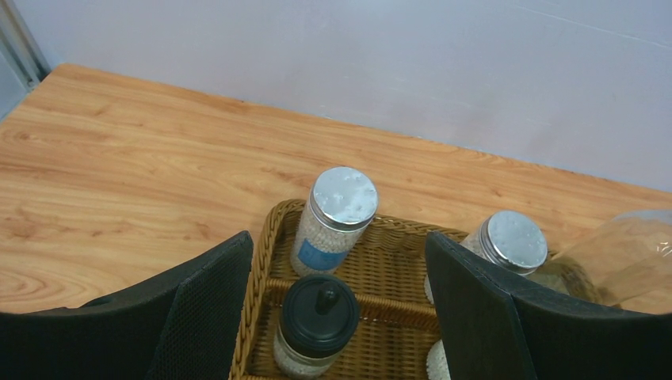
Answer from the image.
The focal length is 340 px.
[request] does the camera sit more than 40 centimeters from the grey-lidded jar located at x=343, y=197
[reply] nope
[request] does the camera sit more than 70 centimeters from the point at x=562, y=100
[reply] nope
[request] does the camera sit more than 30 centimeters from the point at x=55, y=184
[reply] yep
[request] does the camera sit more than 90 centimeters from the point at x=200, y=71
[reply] nope
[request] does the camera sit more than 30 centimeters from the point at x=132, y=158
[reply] yep
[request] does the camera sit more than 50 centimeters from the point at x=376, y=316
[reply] nope
